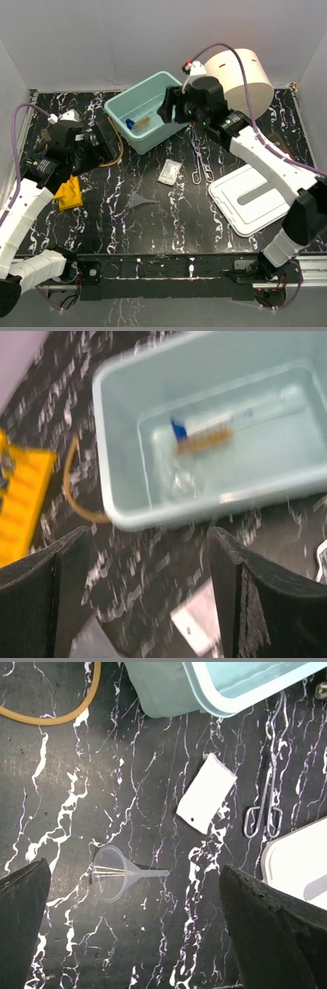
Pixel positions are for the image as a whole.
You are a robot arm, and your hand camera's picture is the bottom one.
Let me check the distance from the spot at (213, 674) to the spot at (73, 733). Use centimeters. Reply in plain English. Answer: Around 21.0 cm.
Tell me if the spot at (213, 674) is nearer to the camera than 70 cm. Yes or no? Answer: Yes.
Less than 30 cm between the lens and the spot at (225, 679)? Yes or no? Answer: No.
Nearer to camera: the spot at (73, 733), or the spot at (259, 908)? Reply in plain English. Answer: Going with the spot at (259, 908).
